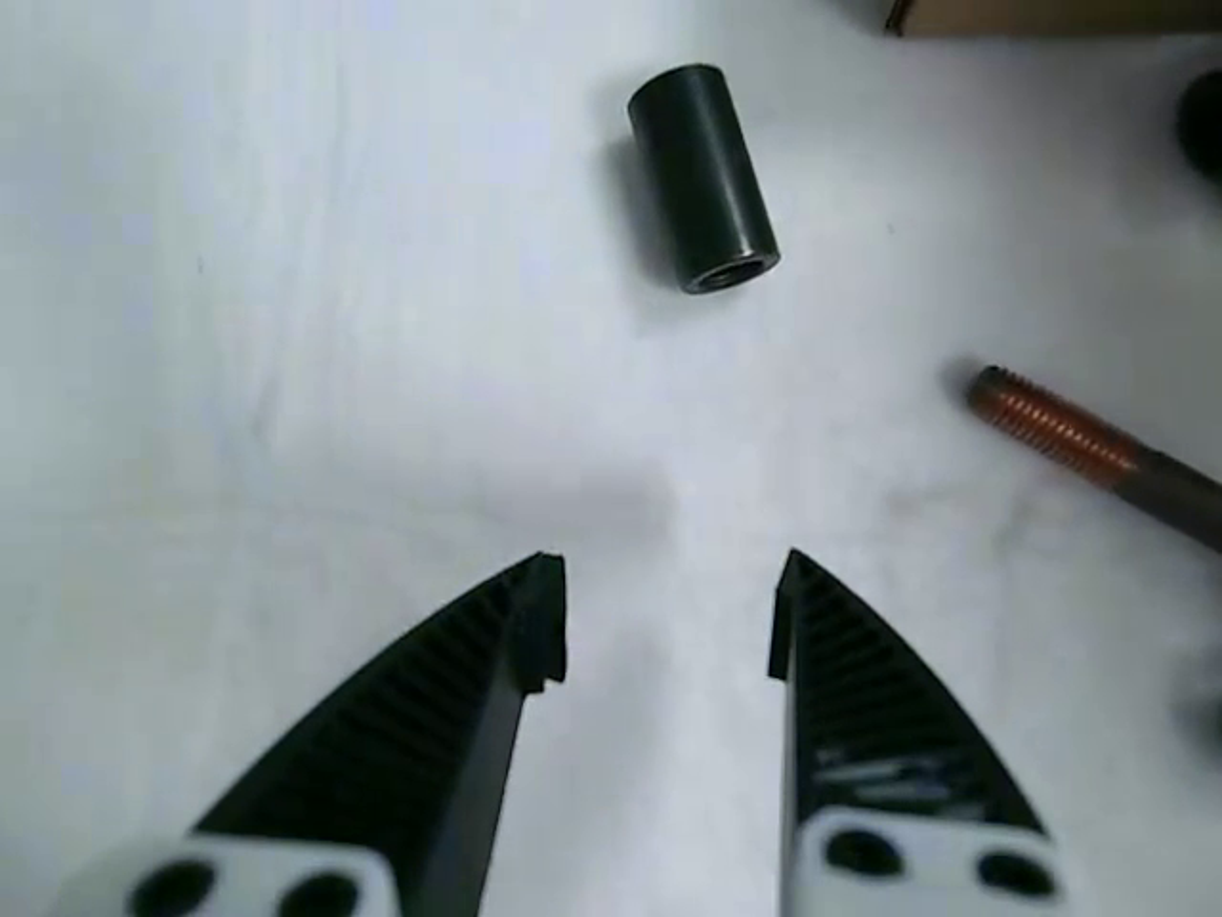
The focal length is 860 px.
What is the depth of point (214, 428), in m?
0.168
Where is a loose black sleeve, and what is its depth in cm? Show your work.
Pixel: (701, 176)
Endpoints: (667, 70), (734, 285)
Apparent span = sqrt((734 - 667)**2 + (285 - 70)**2) = 225 px
True span ~ 4.0 cm
Depth = focal length * true span / apparent span = 860 * 4.0 / 225 = 15.3 cm
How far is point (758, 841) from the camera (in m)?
0.156
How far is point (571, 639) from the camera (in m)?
0.161
